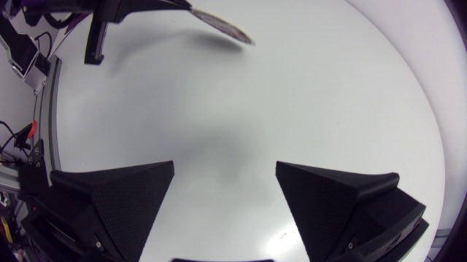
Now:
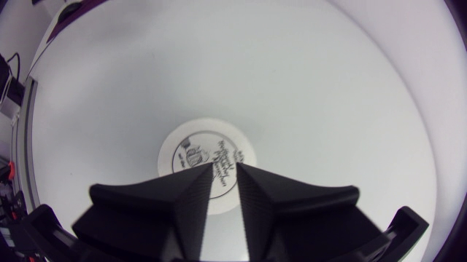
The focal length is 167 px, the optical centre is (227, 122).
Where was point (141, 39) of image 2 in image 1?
[162, 15]
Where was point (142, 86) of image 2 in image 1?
[167, 39]
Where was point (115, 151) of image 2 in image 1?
[146, 79]
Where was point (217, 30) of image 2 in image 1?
[220, 5]
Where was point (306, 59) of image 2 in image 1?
[290, 18]
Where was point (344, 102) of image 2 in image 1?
[323, 44]
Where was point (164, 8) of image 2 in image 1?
out of view
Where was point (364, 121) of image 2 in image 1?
[345, 58]
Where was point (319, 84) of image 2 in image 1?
[301, 32]
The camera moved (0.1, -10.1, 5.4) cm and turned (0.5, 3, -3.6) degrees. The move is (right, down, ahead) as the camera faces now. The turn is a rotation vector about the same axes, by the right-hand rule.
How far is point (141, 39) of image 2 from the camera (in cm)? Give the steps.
Same point in image 1: (162, 15)
Lens distortion: too large to triangulate
Depth ≈ 22.1 cm
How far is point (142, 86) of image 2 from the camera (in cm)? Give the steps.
Same point in image 1: (167, 39)
Lens distortion: too large to triangulate
Depth ≈ 18.8 cm
